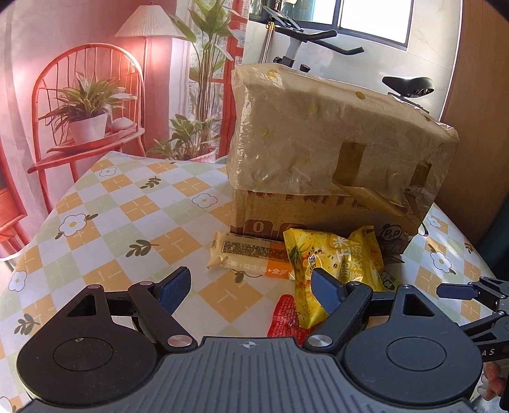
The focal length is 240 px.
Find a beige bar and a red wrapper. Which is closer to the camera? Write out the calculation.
Beige bar: at (247, 254), depth ≈ 28.2 cm
Red wrapper: at (286, 317), depth ≈ 23.6 cm
Depths: 23.6 < 28.2
Answer: red wrapper
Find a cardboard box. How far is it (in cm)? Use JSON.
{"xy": [318, 152], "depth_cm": 23.5}
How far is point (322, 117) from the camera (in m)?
0.211
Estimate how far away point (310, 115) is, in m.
0.211
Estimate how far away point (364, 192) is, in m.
0.230
